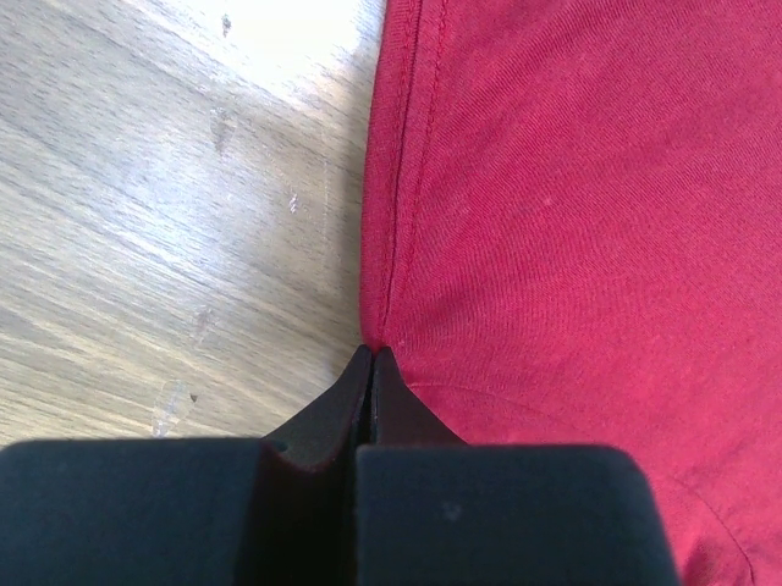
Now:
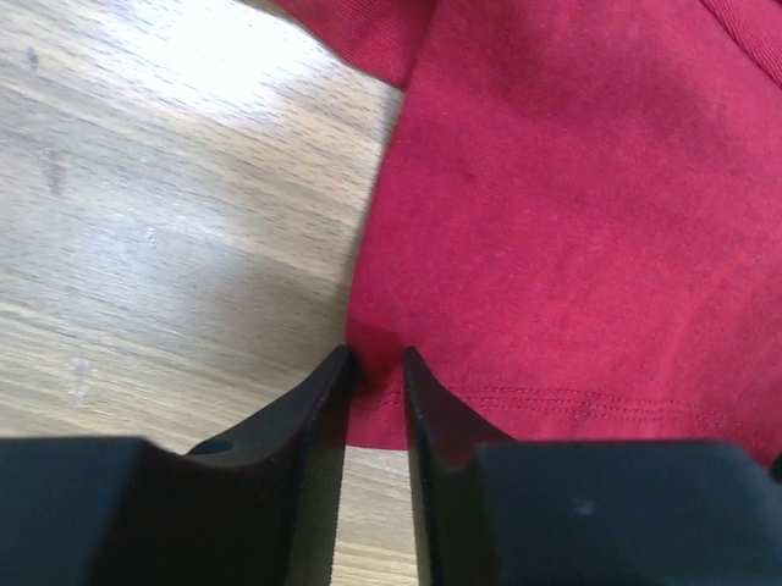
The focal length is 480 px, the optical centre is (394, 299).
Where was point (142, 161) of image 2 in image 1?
[301, 131]
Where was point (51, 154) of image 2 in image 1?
[223, 113]
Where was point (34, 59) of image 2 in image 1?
[228, 24]
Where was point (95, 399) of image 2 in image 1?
[211, 345]
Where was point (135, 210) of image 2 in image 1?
[284, 175]
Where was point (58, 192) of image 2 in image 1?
[220, 149]
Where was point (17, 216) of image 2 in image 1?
[181, 167]
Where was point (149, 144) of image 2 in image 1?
[311, 116]
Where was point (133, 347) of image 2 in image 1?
[255, 302]
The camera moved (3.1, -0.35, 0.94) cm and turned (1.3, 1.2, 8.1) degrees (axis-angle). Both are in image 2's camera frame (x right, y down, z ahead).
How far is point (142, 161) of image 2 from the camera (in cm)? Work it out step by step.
Match in image 1: (301, 131)
Lens distortion: small
Without the rotation = (301, 131) rotated by (-1.3, -1.2, -8.1) degrees = (269, 158)
Parallax in x = 269 - 142 = 127 px
Pixels from centre = 269 - 394 = -125 px
Depth = (focal length * move right - pixels from centre * move ahead) / parallax = (480 * 3.1 - (-125) * 0.94) / 127 = (1488 - (-117.5)) / 127 = 1605.5 / 127 = 12.6 cm
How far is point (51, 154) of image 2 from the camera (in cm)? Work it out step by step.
Match in image 1: (223, 113)
Lens distortion: small
Without the rotation = (223, 113) rotated by (-1.3, -1.2, -8.1) degrees = (189, 150)
Parallax in x = 189 - 51 = 138 px
Pixels from centre = 189 - 394 = -205 px
Depth = (focal length * move right - pixels from centre * move ahead) / parallax = (480 * 3.1 - (-205) * 0.94) / 138 = (1488 - (-192.7)) / 138 = 1680.7 / 138 = 12.2 cm
